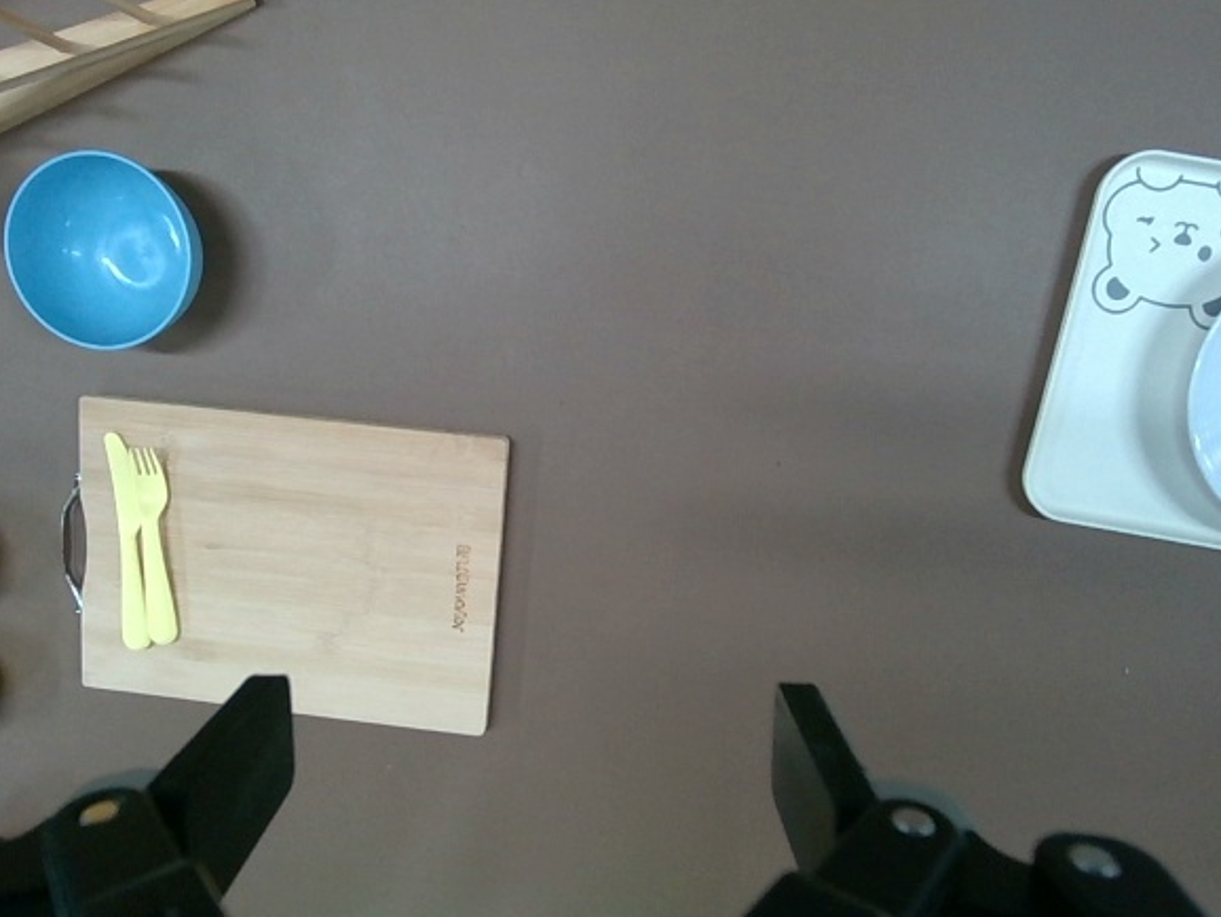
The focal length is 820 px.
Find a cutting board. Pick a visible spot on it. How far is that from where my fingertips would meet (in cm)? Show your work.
Where the fingertips would meet: at (534, 728), depth ≈ 16.4 cm
Cutting board: at (332, 546), depth ≈ 62.0 cm
Forward = object depth - fingertip depth = 62.0 - 16.4 = 45.6 cm
Right of the fingertips ≈ -18.1 cm
Down from the fingertips ≈ 3.4 cm
Distance = √(forward² + right² + down²) = √(45.6² + (-18.1)² + 3.4²) = 49.2 cm
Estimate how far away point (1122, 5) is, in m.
0.55
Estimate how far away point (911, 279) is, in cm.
58.5
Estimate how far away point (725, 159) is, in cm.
57.8
